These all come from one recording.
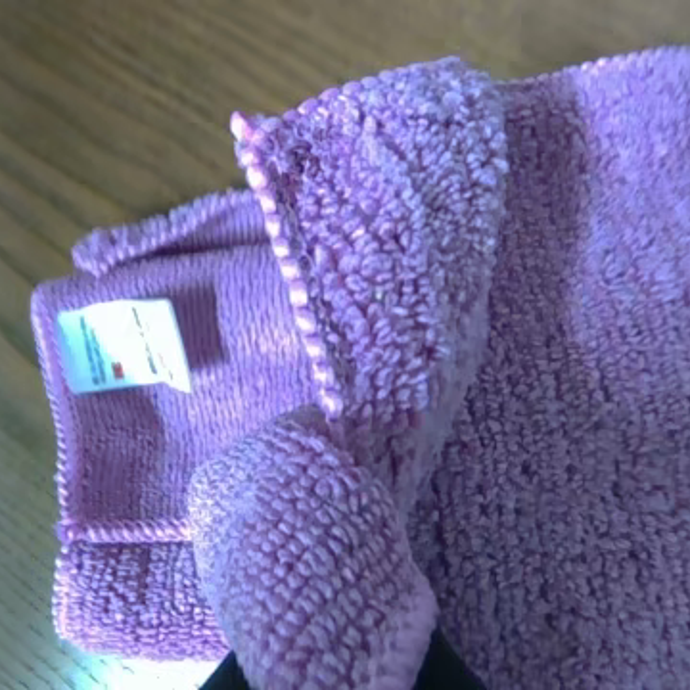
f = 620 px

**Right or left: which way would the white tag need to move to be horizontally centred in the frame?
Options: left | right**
right

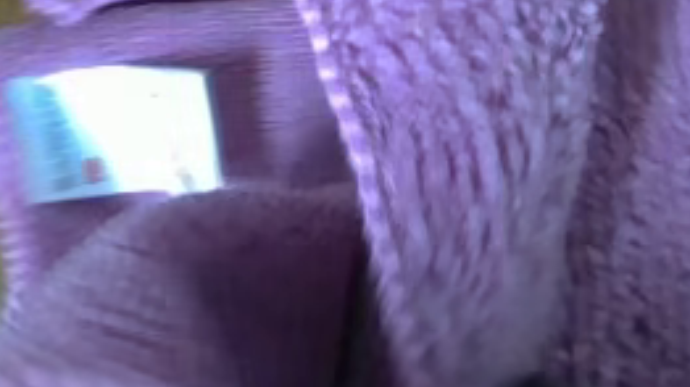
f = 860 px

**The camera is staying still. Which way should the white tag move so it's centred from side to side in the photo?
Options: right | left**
right

